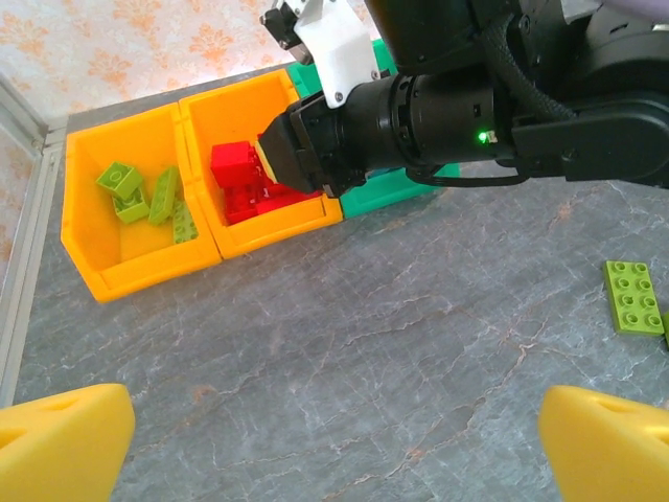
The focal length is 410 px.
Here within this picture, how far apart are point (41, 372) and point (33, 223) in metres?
0.207

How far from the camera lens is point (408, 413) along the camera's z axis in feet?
1.059

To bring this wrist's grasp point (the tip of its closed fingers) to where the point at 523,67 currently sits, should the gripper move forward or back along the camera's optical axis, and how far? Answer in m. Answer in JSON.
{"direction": "forward", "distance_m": 0.078}

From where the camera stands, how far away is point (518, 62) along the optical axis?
172 mm

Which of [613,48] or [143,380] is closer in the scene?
[613,48]

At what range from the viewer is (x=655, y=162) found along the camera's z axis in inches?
6.00

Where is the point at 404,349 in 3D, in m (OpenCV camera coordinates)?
(0.063, 0.083, 0.350)

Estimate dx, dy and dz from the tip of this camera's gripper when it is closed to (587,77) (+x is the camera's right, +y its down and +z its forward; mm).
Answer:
(99, -102, 64)

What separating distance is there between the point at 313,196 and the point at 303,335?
0.133 metres

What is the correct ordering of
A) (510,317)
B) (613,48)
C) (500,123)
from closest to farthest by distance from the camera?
(613,48) → (500,123) → (510,317)

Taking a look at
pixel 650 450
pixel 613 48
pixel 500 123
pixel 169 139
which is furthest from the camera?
pixel 169 139

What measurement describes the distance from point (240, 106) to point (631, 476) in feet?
1.499

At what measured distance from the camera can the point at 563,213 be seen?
15.77 inches

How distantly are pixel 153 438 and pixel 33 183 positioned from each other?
1.355ft

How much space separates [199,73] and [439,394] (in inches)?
21.06

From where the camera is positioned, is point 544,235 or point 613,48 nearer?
point 613,48

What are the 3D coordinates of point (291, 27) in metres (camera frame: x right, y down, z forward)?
(-0.023, -0.137, 0.249)

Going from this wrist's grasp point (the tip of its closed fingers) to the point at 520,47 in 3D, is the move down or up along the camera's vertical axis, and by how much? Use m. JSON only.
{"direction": "up", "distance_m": 0.119}

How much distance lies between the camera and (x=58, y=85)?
0.565 meters

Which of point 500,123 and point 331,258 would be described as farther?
point 331,258

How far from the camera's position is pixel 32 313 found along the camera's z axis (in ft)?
1.348

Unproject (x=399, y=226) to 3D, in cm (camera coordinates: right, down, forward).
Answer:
(7.1, -2.6, 41.4)

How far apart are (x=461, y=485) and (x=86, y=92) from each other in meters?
0.660

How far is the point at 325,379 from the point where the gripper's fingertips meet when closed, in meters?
0.261

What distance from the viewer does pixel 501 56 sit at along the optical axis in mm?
171

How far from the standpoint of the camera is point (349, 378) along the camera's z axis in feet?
1.122

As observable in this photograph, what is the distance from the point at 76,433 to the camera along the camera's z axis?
75 mm
